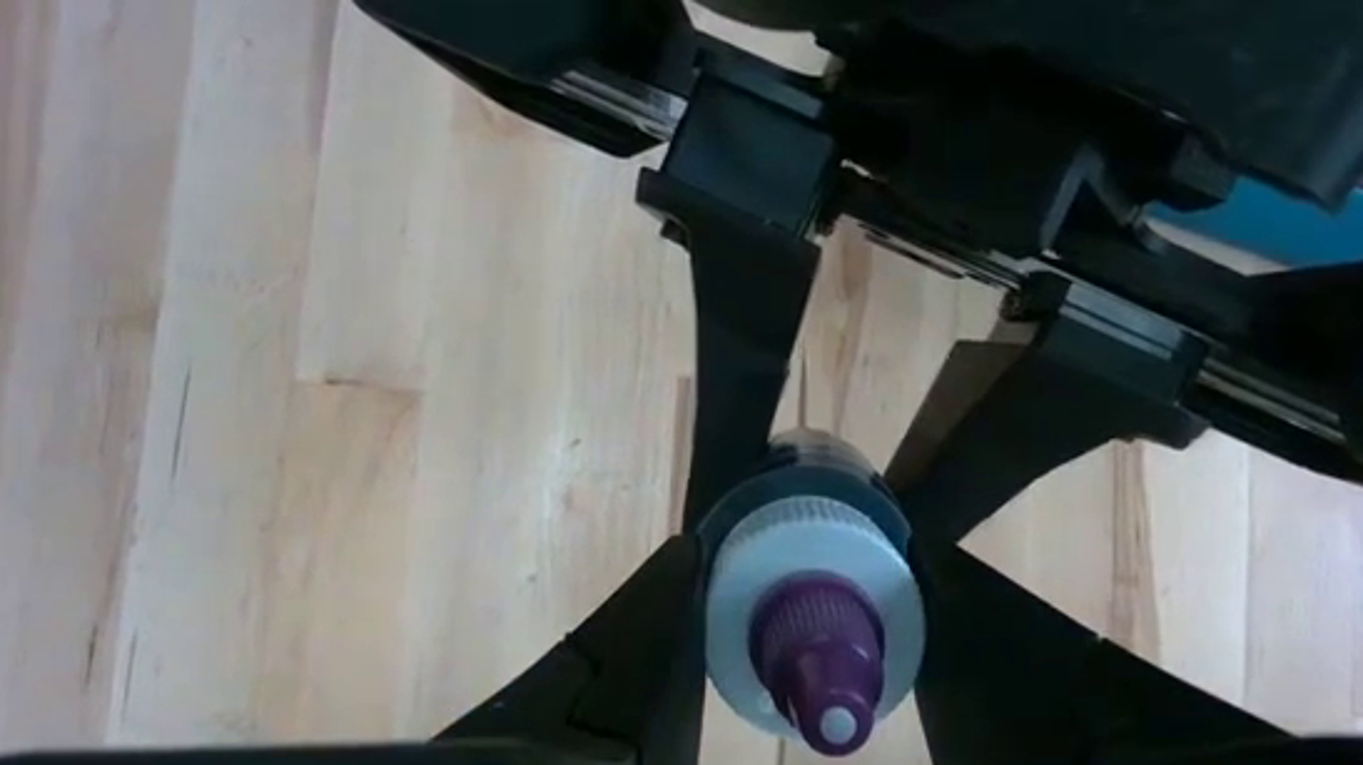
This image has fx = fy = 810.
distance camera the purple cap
Around 8.5 cm

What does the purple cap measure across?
Around 1.4 cm

